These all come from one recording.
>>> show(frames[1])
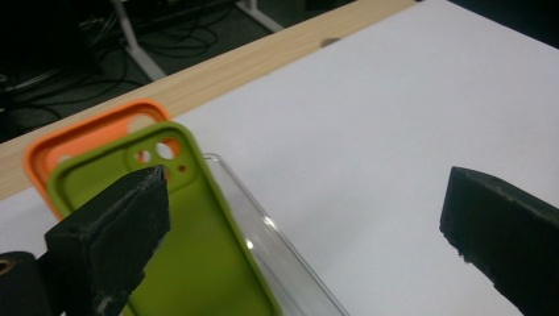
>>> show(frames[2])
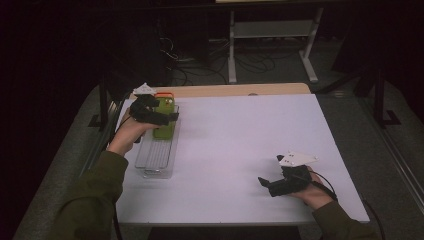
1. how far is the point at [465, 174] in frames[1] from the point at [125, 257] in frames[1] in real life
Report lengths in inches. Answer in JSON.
{"value_in": 3.5}
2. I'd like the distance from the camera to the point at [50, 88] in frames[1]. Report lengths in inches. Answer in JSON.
{"value_in": 51.1}
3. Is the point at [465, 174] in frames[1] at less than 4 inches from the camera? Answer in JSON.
{"value": true}
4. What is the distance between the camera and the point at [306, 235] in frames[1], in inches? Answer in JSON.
{"value_in": 9.5}
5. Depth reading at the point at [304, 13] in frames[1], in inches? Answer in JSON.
{"value_in": 70.8}
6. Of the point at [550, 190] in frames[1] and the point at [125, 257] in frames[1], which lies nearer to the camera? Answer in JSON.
{"value": "point at [125, 257] in frames[1]"}
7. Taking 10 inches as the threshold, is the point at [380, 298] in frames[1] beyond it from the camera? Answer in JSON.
{"value": false}
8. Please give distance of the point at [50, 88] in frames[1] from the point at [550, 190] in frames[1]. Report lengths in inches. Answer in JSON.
{"value_in": 66.8}
